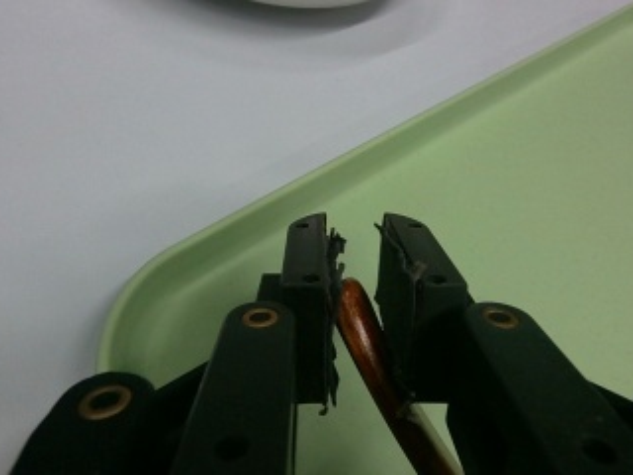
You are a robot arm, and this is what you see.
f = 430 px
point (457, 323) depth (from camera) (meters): 0.074
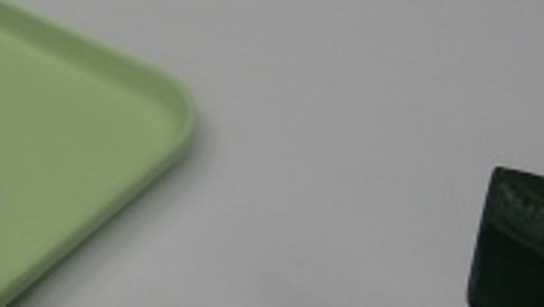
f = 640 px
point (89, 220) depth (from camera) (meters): 0.197
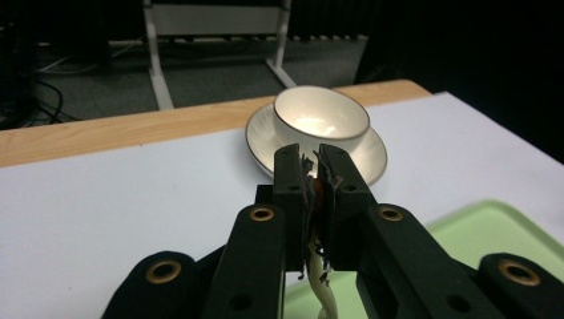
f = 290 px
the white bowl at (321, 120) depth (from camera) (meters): 0.385
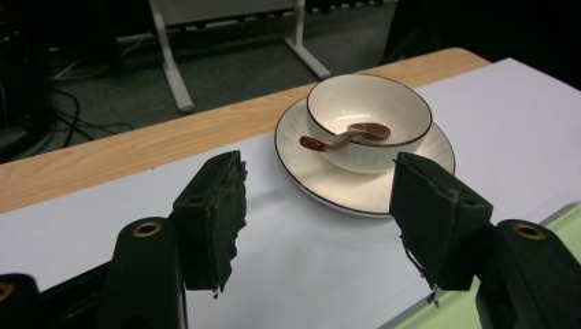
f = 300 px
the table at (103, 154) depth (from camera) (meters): 0.343
